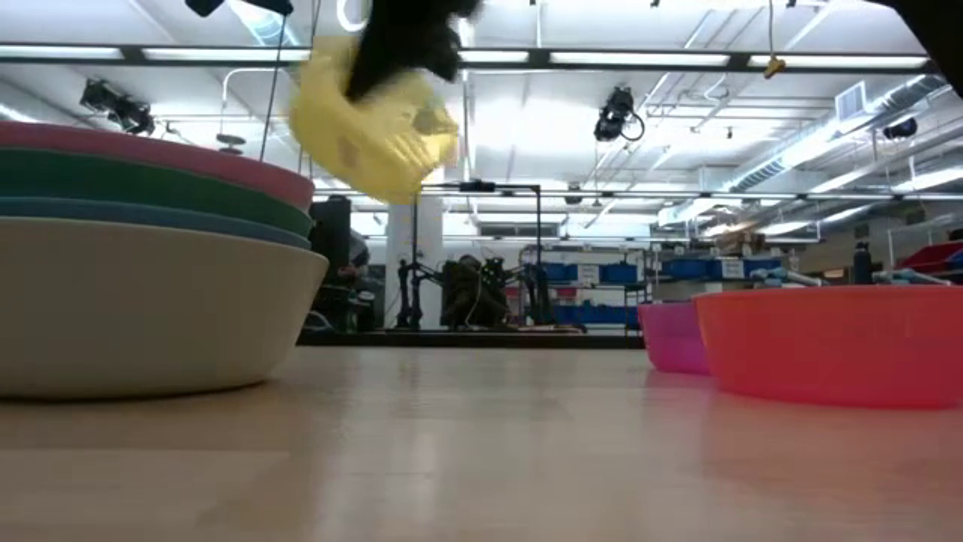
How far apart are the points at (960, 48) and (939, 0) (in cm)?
3.8
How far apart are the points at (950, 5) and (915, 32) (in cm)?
2.6
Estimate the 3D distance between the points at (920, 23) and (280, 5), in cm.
52.2
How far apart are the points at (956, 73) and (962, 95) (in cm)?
1.9
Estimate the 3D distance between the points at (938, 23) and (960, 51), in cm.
2.6
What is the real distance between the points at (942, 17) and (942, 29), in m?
0.009
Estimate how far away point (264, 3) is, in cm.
45.1
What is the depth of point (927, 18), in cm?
35.6
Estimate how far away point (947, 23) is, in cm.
34.9
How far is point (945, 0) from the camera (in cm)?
34.1
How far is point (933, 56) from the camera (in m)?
0.367
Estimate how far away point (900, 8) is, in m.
0.364
